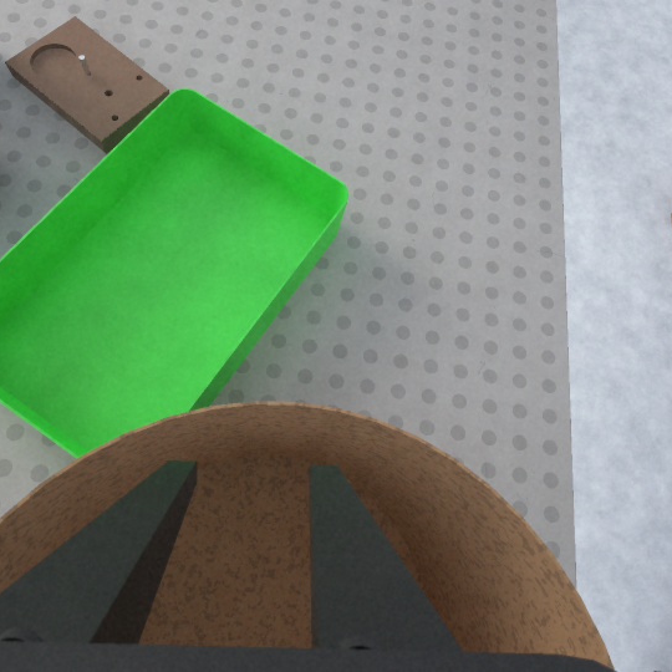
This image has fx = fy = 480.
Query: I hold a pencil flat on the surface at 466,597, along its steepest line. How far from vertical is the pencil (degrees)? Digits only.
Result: 2
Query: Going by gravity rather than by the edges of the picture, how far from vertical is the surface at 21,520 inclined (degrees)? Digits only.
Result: 1
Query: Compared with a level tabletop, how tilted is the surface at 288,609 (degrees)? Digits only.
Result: 0
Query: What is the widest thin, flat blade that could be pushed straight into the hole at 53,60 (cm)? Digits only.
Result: 3.9
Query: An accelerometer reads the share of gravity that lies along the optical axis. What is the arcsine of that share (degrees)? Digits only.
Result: 70
